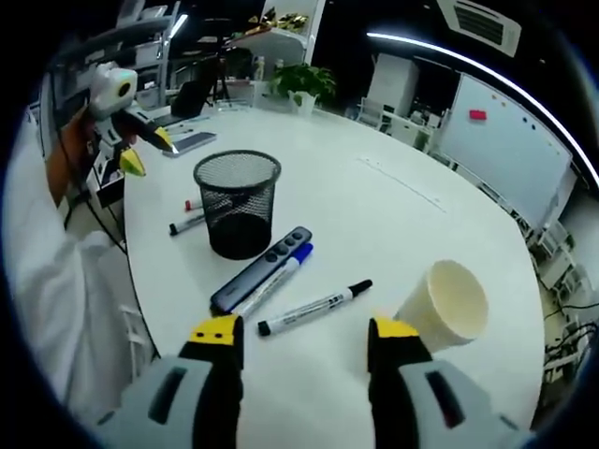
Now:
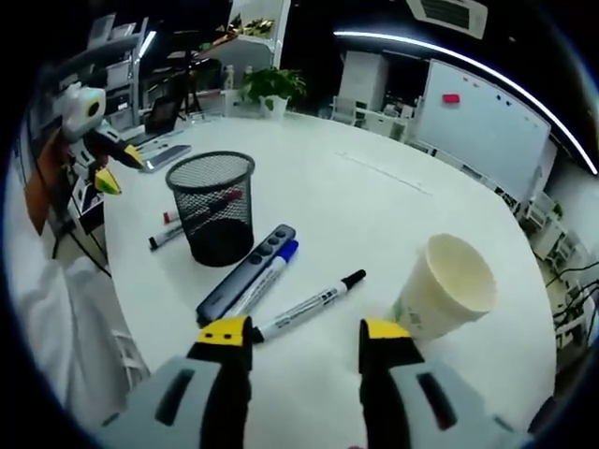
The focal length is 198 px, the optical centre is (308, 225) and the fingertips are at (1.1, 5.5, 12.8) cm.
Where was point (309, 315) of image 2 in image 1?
[315, 316]
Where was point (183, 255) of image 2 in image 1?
[202, 244]
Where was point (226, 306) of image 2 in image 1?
[239, 298]
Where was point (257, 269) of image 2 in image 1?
[272, 267]
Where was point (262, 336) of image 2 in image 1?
[269, 330]
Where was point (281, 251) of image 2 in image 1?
[296, 252]
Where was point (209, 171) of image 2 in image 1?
[236, 171]
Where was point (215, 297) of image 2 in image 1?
[230, 289]
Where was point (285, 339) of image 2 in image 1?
[291, 335]
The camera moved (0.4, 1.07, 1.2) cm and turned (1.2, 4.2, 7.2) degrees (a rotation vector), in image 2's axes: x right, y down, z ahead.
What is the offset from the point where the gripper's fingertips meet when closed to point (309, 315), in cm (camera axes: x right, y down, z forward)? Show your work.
In image 1: (315, 316)
Lens distortion: small
With the camera's turn undone = (315, 316) rotated by (-1.2, -4.2, -7.2) degrees = (312, 320)
Shift in y = 320 − 315 = 5 px, too small to triangulate
Estimated depth ≈ 16.7 cm
Right of the camera ≈ 0.1 cm
Down from the camera ≈ 8.2 cm
Offset = (right, down, depth) − fingertips = (0.1, 8.2, 16.7) − (1.1, 5.5, 12.8) = (-1.0, 2.7, 3.9) cm
Is that point where the fingertips would close? no
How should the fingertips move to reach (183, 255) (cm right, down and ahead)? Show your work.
In image 1: (202, 244)
Lens distortion: too large to triangulate
Estimated depth ≈ 19.8 cm
Right of the camera ≈ -14.7 cm
Down from the camera ≈ 3.6 cm
Offset = (right, down, depth) − fingertips = (-14.7, 3.6, 19.8) − (1.1, 5.5, 12.8) = (-15.8, -1.9, 7.0) cm
Is that point where the fingertips would close? no
